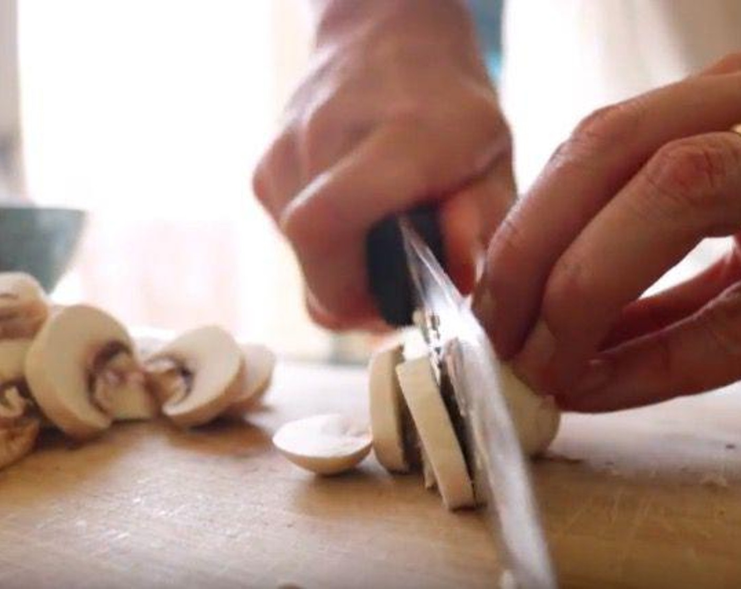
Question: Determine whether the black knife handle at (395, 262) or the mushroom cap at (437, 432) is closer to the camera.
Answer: Of the mushroom cap at (437, 432) and the black knife handle at (395, 262), the one nearer the lens is the mushroom cap.

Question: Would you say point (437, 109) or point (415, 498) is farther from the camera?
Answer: Seen from the camera, of point (437, 109) and point (415, 498) the further one is point (437, 109).

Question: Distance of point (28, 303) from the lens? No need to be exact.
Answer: The estimated depth of point (28, 303) from the camera is 50cm.

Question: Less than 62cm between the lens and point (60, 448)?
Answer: yes

